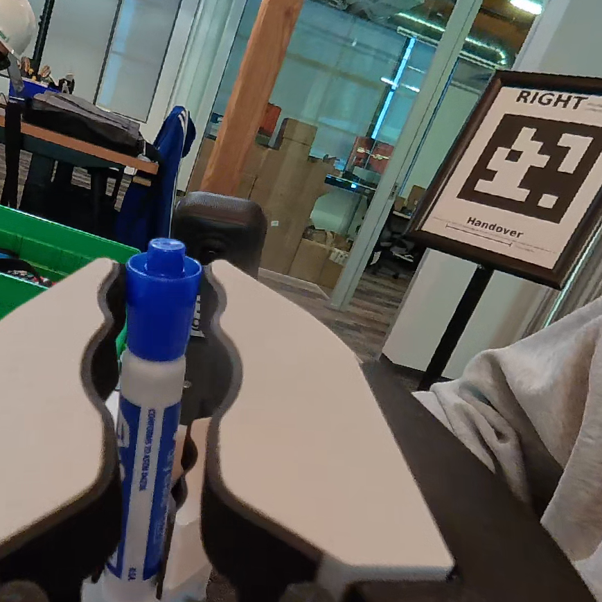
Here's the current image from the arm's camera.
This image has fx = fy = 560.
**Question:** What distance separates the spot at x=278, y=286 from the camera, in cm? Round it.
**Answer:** 456 centimetres

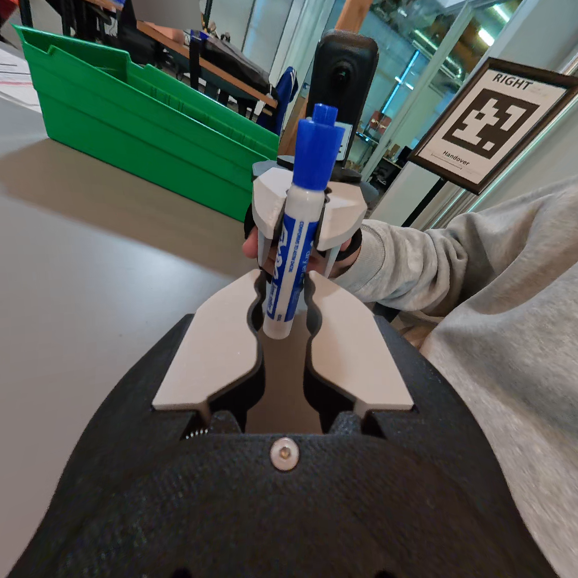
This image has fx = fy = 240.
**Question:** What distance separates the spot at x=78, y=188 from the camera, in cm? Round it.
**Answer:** 27 centimetres

